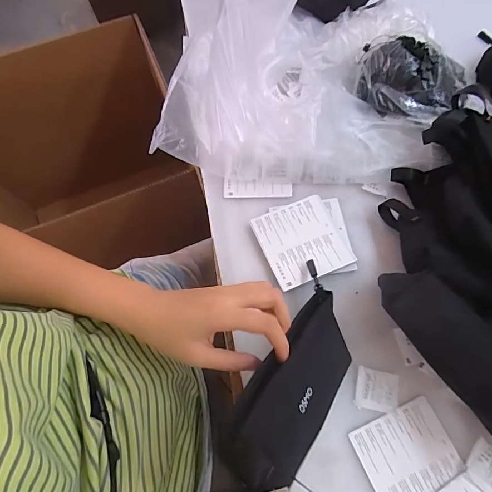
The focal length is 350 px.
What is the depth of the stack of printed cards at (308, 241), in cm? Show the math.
Edge pixels: (264, 256), (334, 226)
Real span ≈ 9.1 cm
Span in pixels = √((334 − 264)² + (256 − 226)²) = 76 px
Depth = focal length × real span ÷ span in pixels = 350 × 9.1 ÷ 76 = 41.9 cm
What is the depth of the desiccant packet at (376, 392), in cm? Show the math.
Edge pixels: (376, 370), (376, 411)
Real span ≈ 4.2 cm
Span in pixels = 411 − 370 = 41 px
Depth = focal length × real span ÷ span in pixels = 350 × 4.2 ÷ 41 = 35.9 cm
